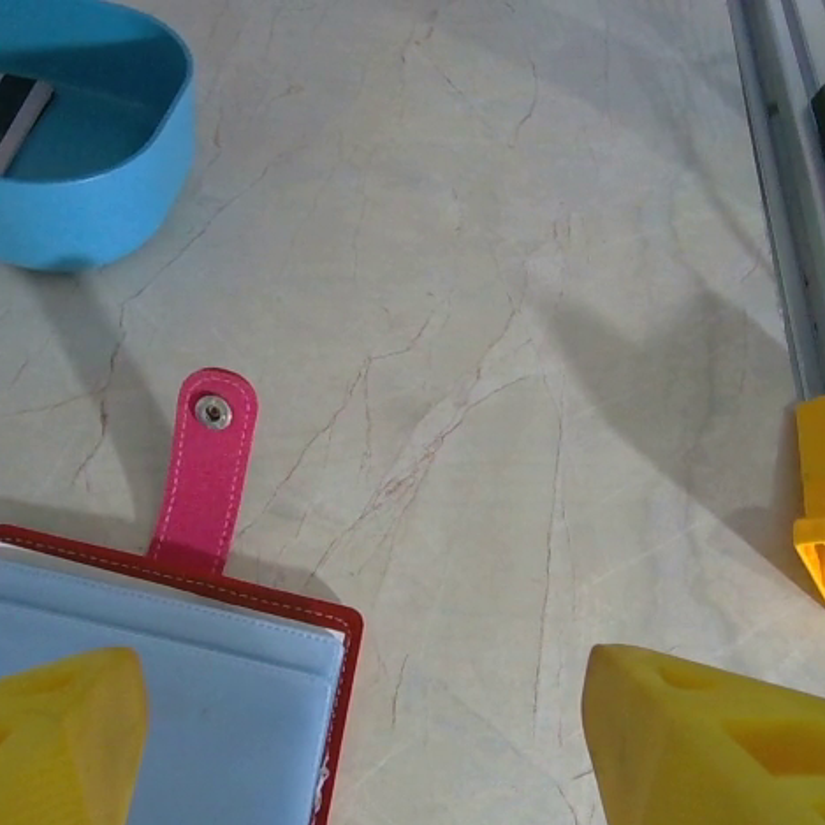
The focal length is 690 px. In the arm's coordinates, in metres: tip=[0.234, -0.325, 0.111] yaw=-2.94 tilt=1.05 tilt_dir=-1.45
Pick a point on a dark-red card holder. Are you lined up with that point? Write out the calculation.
Dark-red card holder: at (227, 722)
Going straight down, the gripper lands at: (314, 770)
Error right in the image ≈ -0.021 m
Error up in the image ≈ 0.010 m
Image right, in the arm's axes = (cos(yaw), sin(yaw)) = (cos(-2.94), sin(-2.94)) = (-0.980, -0.200)
Image up, in the arm's axes = (-sin(yaw), cos(yaw)) = (0.200, -0.980)
Move = error right × image right + error up × image up = -0.021 × (-0.980, -0.200) + 0.010 × (0.200, -0.980) = (0.023, -0.006) m
Target = tip + move = (0.234, -0.325) + (0.023, -0.006) = (0.257, -0.331) m
Distance to move = √(0.023² + (-0.006)²) = 0.024 m
Lined up (within 0.02 m)? 0.024 ≥ 0.02, so no
